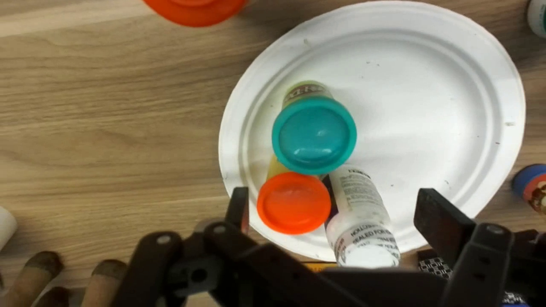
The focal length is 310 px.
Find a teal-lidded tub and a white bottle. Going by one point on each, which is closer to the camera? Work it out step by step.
Teal-lidded tub: pixel (314, 134), depth ≈ 18.8 cm
White bottle: pixel (360, 198), depth ≈ 22.0 cm
Depths: 18.8 < 22.0
Closer to the camera: teal-lidded tub
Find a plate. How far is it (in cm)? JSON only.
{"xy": [435, 85], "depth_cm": 22.1}
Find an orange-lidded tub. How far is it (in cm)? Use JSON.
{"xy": [294, 202], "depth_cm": 21.4}
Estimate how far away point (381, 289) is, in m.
0.09
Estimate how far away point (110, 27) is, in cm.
20.7
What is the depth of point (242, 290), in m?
0.10
